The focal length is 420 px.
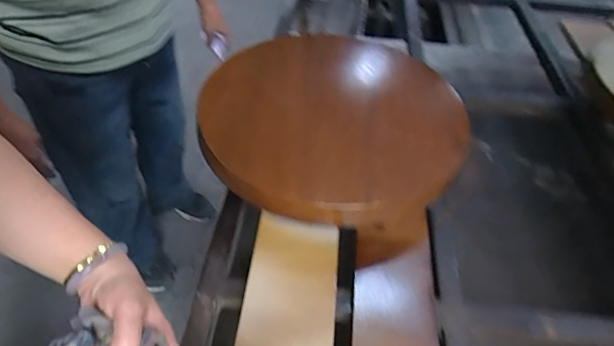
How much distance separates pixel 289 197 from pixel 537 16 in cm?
103.3

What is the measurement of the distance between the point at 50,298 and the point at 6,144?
1.074m

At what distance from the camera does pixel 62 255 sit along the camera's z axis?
1.329ft

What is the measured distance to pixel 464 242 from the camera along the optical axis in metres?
0.875

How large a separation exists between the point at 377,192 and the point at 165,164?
884 millimetres

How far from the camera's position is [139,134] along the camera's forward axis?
1121 mm

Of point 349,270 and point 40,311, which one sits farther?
point 40,311

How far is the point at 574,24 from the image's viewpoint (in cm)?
107.2

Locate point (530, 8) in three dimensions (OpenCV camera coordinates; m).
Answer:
(0.614, -0.453, 1.146)

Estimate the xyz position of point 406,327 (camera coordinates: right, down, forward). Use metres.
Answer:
(0.125, 0.193, 0.520)

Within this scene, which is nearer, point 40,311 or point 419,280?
point 419,280

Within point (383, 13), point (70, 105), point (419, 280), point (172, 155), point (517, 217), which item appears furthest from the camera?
point (383, 13)

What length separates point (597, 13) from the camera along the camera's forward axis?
3.238 ft

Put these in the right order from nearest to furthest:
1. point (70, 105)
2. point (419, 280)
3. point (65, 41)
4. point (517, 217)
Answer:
point (419, 280) < point (65, 41) < point (70, 105) < point (517, 217)

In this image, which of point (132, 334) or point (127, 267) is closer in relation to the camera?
point (132, 334)

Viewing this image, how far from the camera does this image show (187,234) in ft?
4.463

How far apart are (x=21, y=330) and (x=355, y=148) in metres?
1.196

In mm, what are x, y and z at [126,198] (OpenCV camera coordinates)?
(-443, 63, 1022)

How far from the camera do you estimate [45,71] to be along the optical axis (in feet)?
2.375

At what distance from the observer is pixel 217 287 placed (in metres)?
0.554

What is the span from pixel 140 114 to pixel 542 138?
3.049 feet

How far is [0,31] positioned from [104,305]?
0.527 meters

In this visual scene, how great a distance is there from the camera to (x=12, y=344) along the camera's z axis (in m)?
1.201
